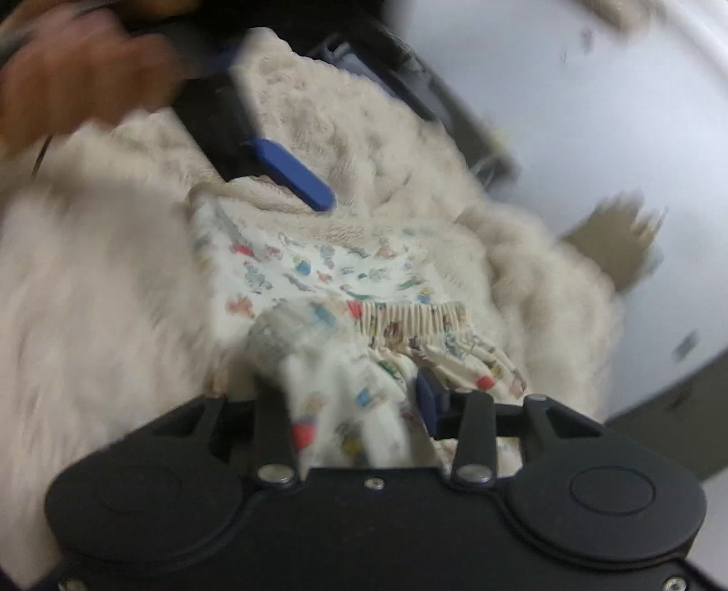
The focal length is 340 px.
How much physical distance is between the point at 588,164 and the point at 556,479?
2.073 metres

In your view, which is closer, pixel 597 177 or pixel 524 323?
pixel 524 323

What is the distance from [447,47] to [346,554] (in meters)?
2.769

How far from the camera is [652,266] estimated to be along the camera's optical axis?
44.28 inches

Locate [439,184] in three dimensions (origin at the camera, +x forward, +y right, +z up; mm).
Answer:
(929, 176, 330)

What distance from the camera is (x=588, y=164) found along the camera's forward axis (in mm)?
1561

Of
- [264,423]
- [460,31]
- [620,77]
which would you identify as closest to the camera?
[264,423]

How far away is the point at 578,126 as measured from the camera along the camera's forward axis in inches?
61.35

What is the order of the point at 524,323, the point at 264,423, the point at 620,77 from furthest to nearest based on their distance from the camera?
the point at 620,77, the point at 524,323, the point at 264,423

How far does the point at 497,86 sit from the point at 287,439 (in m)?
2.404

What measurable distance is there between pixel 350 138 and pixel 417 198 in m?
0.203

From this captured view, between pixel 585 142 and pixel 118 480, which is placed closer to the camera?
pixel 118 480

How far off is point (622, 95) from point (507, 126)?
0.817 meters

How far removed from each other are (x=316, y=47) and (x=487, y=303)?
171.1 cm

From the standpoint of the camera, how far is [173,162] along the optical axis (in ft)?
0.928

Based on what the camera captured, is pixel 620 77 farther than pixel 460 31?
No

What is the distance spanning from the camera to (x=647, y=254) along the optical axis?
1.133 meters

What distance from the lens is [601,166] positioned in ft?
4.968

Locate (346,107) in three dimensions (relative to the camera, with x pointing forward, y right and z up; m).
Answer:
(0.754, -0.079, 0.481)

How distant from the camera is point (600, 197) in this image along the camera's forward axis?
5.055 feet

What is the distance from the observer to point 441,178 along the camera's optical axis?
3.381 feet

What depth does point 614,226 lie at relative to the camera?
1210mm

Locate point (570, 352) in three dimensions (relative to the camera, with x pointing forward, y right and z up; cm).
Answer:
(37.8, 24.4, -6.7)
